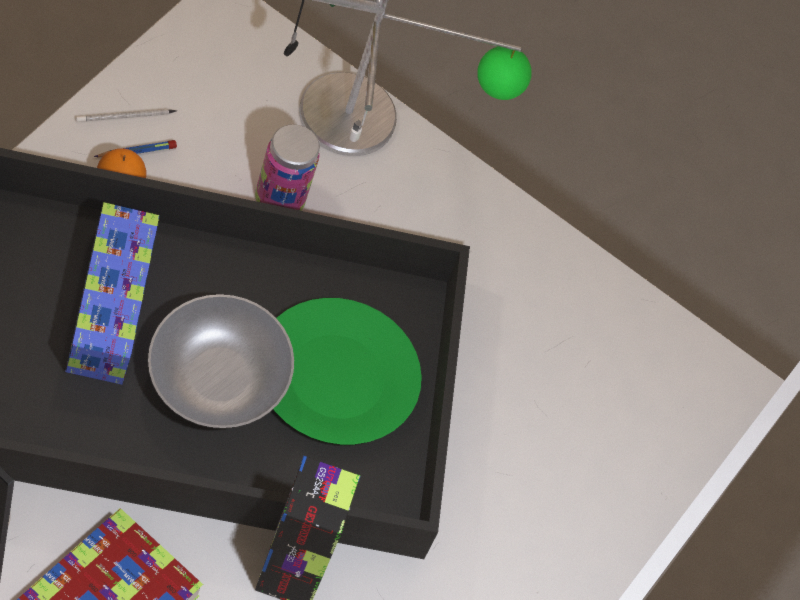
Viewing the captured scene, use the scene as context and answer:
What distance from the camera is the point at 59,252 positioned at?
2.767 meters

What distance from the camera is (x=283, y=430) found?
2.704 meters

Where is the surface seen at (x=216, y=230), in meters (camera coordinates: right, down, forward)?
(-0.229, -0.087, 2.821)

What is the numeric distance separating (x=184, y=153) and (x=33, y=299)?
29.7 cm

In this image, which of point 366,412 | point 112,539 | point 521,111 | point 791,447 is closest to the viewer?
point 112,539

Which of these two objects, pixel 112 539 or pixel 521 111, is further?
pixel 521 111

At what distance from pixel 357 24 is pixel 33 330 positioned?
55.06 inches

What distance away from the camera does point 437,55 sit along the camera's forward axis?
3.951m

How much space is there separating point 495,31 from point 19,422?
162.4 centimetres

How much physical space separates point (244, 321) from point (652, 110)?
1.462m

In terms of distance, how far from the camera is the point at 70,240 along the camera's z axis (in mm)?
2779

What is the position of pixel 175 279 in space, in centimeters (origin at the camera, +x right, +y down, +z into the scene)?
(-27.7, -2.5, 278.2)

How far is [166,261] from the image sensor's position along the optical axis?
2792mm

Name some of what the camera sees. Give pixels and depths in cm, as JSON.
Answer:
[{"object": "bowl", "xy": [221, 361], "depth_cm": 271.3}]

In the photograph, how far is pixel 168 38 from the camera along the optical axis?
117.06 inches

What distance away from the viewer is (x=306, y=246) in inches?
111.39

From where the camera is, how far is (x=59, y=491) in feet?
8.550

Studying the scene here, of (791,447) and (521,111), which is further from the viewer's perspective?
(521,111)
